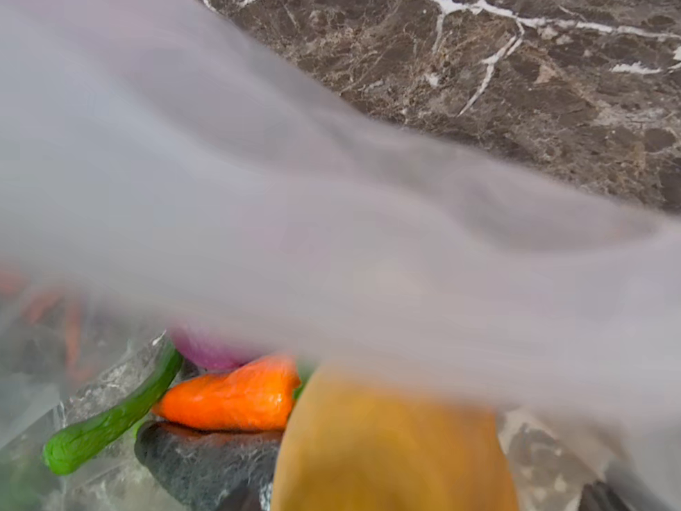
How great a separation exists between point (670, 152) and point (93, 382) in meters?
0.40

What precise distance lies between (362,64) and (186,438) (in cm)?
27.1

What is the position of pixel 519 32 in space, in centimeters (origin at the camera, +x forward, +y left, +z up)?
(31.6, -13.0, 15.1)

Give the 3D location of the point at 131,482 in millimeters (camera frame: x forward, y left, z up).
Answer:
(315, 124, -129)

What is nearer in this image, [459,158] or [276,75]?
[459,158]

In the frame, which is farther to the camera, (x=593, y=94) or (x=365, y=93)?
(x=365, y=93)

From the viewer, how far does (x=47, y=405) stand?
368 mm

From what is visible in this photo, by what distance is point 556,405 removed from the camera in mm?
224

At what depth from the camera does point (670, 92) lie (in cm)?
25.4

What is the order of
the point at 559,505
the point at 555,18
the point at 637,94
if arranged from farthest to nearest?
the point at 555,18
the point at 637,94
the point at 559,505

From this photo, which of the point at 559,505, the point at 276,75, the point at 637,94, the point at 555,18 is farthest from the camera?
the point at 276,75

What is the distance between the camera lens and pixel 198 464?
0.24m

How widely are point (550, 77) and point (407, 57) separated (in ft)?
0.36

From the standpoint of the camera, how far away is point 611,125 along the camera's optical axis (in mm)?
262

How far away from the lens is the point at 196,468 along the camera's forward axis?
245 mm

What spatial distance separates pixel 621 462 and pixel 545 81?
0.722ft

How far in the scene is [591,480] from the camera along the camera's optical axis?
0.676ft

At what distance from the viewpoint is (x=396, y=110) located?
0.34 meters

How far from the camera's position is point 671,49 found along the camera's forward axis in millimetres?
263

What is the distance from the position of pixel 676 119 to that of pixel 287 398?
0.26 metres

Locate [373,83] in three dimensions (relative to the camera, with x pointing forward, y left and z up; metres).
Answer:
(0.356, -0.027, 0.123)

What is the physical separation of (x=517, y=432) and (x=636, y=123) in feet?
0.60
